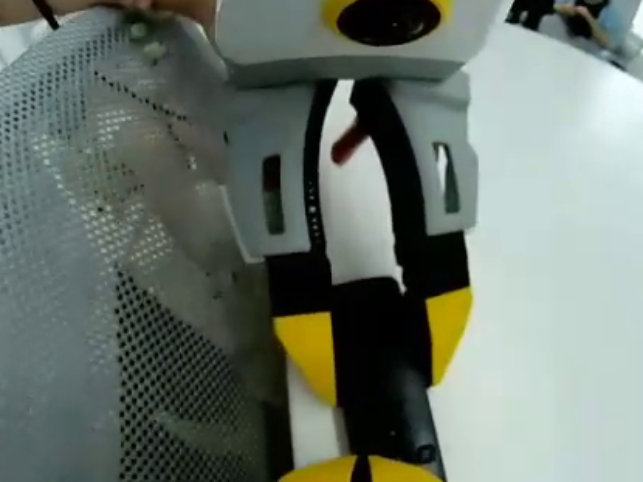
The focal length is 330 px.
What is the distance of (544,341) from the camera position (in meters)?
0.145

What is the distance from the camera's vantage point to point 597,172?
23.4cm

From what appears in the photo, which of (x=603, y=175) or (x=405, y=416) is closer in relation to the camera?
(x=405, y=416)

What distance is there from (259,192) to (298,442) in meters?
0.106

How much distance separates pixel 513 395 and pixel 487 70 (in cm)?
38.3

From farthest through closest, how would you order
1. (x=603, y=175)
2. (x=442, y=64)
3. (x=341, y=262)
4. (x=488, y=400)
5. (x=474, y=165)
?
1. (x=603, y=175)
2. (x=341, y=262)
3. (x=488, y=400)
4. (x=474, y=165)
5. (x=442, y=64)

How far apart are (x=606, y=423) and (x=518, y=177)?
18.8 centimetres

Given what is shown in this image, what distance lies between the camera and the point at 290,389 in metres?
0.139

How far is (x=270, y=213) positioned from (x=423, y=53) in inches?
2.71

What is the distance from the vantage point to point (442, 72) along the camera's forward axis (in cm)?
9.0

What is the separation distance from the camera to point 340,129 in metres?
0.248

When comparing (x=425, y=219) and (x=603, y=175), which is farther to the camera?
(x=603, y=175)

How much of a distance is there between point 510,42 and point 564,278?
51.1 cm

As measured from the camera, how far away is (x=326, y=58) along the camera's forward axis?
0.080 metres

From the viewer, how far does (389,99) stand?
103 mm

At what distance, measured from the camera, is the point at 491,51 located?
0.389 meters

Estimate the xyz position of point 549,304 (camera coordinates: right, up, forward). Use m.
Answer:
(0.134, -0.033, 0.158)

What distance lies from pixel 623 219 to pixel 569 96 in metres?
0.238

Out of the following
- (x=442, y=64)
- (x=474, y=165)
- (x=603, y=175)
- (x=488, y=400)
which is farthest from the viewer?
(x=603, y=175)

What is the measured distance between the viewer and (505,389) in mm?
132

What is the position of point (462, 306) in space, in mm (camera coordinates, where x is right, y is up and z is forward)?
(53, -23, 113)

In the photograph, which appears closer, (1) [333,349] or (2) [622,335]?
(1) [333,349]

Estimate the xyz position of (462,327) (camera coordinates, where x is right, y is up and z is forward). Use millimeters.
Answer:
(54, -32, 114)
